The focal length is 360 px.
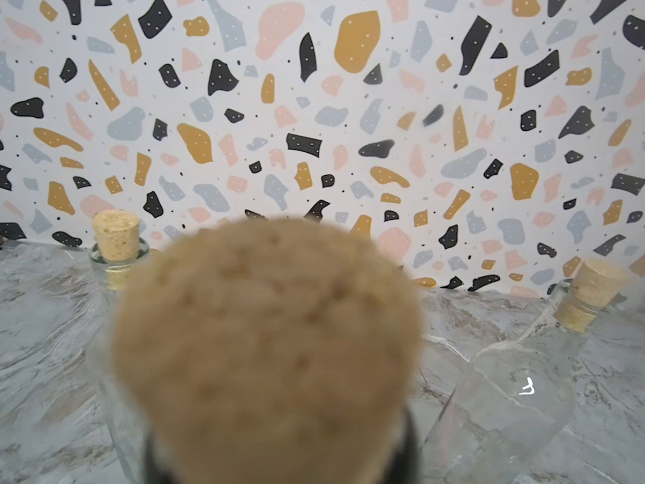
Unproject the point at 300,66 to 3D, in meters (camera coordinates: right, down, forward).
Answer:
(-0.032, -0.213, 0.495)

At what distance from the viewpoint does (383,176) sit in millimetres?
577

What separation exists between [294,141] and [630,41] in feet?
1.425

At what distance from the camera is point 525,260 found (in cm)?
66.3

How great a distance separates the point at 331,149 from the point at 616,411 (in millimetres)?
509

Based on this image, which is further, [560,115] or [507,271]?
[507,271]

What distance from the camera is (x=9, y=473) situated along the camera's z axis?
11.63 inches

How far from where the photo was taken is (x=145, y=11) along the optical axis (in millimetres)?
449

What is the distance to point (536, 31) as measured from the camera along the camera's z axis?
1.628 ft

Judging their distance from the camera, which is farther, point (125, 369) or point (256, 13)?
point (256, 13)

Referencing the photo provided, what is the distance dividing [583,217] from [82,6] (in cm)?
77.2

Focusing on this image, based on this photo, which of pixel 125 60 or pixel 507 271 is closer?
pixel 125 60

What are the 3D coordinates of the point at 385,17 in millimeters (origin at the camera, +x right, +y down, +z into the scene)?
(75, -254, 477)

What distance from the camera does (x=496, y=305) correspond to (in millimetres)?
637

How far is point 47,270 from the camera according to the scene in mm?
516

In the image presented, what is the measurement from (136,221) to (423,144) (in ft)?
1.532

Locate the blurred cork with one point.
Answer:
(267,377)

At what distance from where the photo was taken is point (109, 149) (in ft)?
1.706
